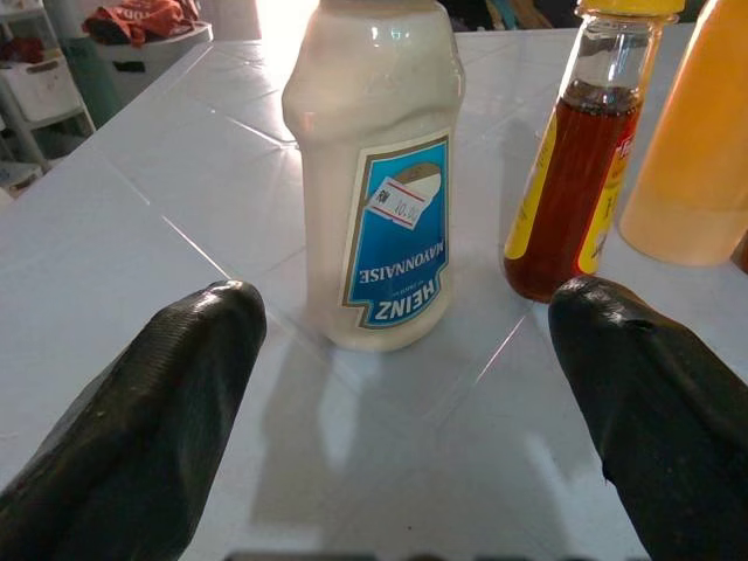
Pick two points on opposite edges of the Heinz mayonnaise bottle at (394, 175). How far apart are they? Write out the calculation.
True size ≈ 4.8 cm
Opposite edges: (303, 175), (450, 175)
Apparent size = 450 - 303 = 147 px
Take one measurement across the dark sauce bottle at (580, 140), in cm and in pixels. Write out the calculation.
True size ≈ 3.1 cm
Opposite edges: (545, 129), (628, 157)
Apparent size = sqrt((628 - 545)^2 + (157 - 129)^2) = 88 px
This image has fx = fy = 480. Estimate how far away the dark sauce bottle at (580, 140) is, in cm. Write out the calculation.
Distance = focal length * true size / apparent size = 480 * 3.1 / 88 = 16.9 cm
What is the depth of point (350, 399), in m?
0.17
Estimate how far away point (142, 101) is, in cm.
48.0
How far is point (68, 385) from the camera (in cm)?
18.7
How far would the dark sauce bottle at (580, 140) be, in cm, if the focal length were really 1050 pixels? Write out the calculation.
Distance = focal length * true size / apparent size = 1050 * 3.1 / 88 = 37.0 cm
